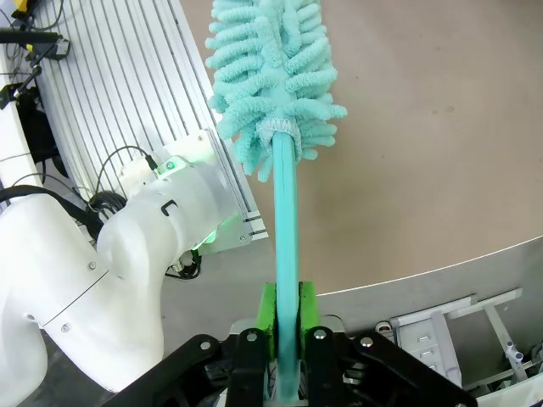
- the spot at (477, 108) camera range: 0.291 meters.
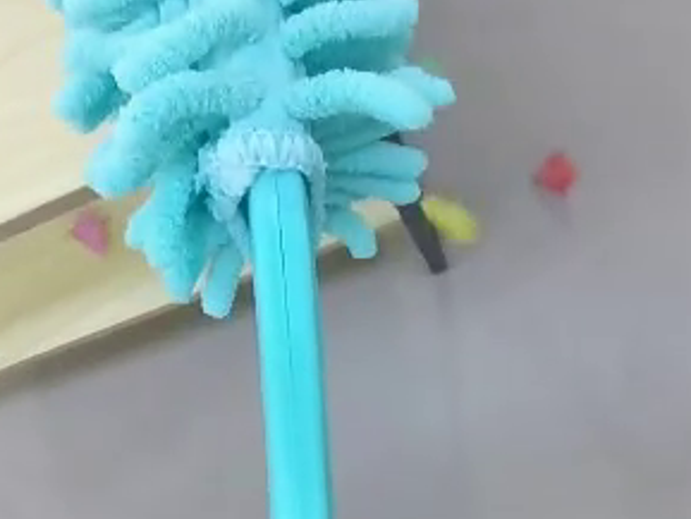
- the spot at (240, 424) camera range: 0.585 meters.
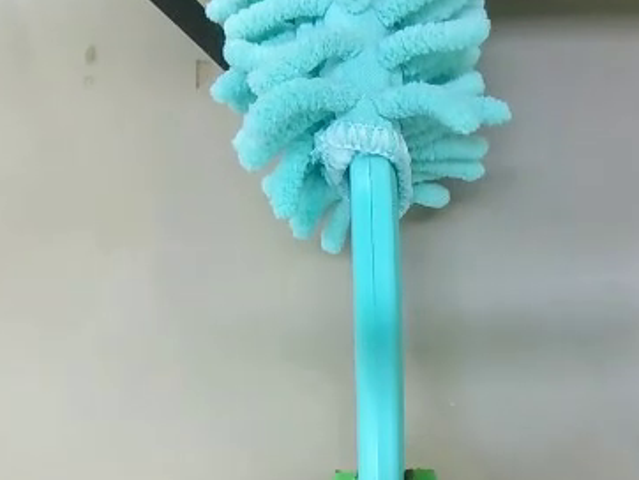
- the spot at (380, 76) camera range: 0.141 meters.
